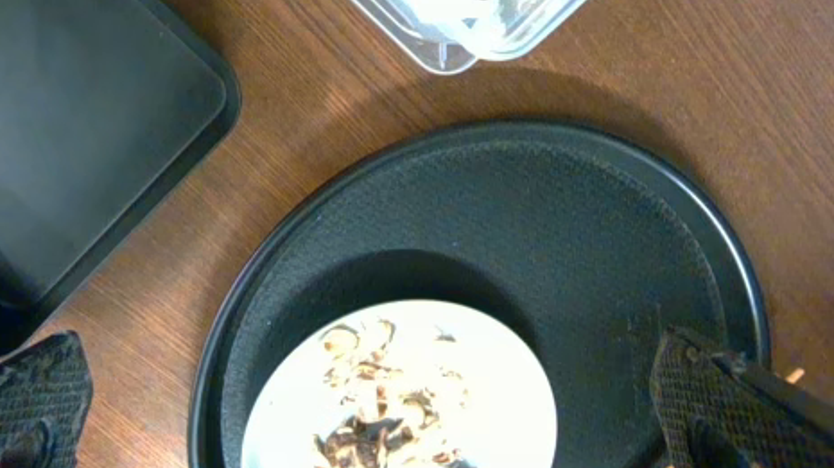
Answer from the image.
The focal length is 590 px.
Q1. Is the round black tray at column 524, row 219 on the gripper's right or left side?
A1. right

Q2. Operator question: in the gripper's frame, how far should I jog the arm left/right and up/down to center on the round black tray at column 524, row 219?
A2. 9cm to the right, 12cm down

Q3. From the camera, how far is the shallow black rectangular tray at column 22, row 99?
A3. around 29cm

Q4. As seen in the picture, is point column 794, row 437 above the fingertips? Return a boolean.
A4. false

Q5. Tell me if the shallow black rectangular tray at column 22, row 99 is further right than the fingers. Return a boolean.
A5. false

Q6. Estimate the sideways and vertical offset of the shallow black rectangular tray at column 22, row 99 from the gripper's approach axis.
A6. 18cm to the left, 3cm down

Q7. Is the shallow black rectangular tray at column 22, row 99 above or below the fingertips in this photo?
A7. above

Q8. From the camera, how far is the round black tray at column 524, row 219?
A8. around 35cm

